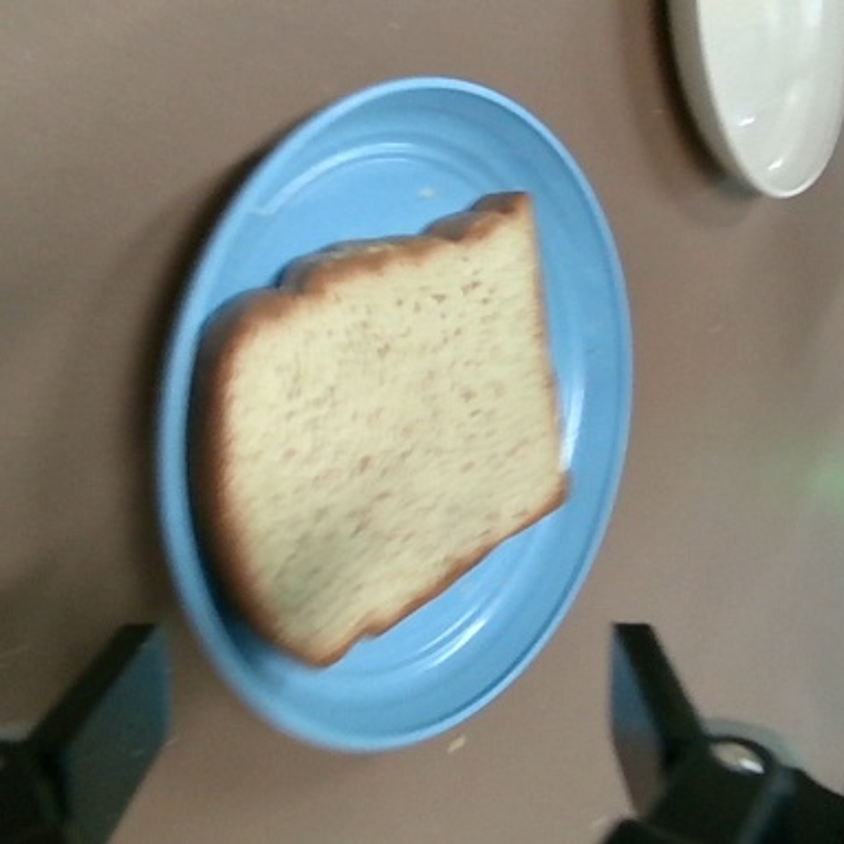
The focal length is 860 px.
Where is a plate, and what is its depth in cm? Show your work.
Position in the image: (404, 153)
Opposite edges: (393, 82), (393, 745)
Size in the image = 745 - 82 = 663 px
Real size ≈ 19.1 cm
Depth = focal length · real size / size in the image = 860 · 19.1 / 663 = 24.8 cm
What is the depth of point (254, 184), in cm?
20.5
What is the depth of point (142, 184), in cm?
20.9
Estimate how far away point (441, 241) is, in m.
0.26
